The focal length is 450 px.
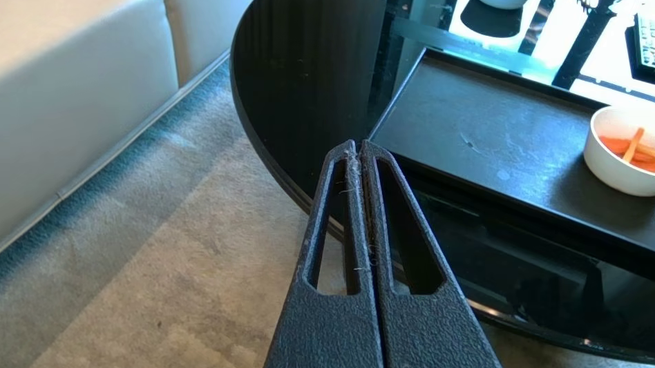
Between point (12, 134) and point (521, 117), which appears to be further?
point (12, 134)

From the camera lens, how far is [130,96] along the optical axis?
2.997ft

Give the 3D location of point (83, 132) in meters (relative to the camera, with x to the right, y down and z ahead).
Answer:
(-0.456, -0.095, 0.829)

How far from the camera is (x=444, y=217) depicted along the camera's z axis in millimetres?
478

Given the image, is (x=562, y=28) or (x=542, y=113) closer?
(x=542, y=113)

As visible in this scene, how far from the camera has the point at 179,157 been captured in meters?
1.111

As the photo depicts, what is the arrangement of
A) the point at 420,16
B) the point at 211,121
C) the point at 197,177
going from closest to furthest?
the point at 420,16 → the point at 197,177 → the point at 211,121

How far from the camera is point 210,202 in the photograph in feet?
3.355

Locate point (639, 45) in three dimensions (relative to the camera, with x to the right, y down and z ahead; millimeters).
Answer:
(519, -230, 753)

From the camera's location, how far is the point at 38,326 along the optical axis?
80.6 cm

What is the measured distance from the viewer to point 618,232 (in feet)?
1.573

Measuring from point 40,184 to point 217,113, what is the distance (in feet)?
1.718

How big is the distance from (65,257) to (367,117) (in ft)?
2.324

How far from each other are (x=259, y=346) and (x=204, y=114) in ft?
2.168

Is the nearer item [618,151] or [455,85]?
[618,151]

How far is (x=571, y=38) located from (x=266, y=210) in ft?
2.241

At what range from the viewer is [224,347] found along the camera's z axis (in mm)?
805

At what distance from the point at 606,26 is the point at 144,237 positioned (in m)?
0.986

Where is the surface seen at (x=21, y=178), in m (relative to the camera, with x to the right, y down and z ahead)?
(-0.509, -0.009, 0.732)

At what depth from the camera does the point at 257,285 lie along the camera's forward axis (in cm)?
89.4

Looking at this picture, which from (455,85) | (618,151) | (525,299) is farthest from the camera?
(455,85)

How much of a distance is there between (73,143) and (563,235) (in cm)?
80.3

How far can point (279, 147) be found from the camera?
52.4 centimetres
